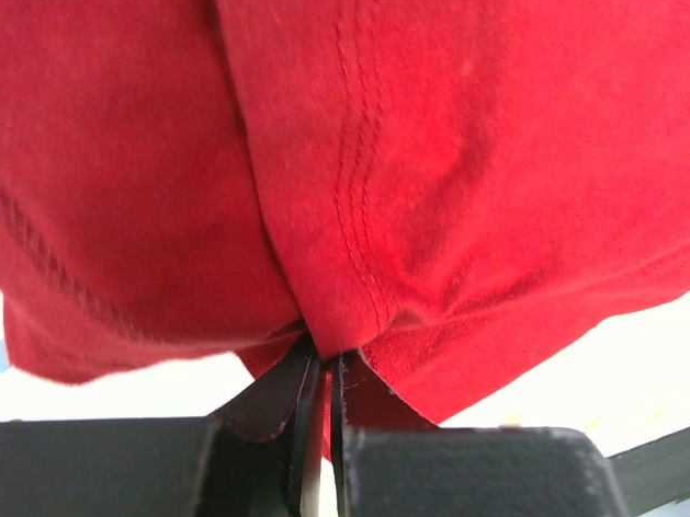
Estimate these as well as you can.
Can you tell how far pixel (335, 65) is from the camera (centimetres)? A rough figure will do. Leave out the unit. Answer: 8
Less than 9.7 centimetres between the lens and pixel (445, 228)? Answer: No.
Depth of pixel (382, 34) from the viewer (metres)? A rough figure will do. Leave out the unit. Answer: 0.08
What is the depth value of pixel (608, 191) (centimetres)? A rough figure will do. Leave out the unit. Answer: 14
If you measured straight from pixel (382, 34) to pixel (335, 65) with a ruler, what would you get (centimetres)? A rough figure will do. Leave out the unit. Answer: 1
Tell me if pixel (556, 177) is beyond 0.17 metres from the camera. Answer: No.
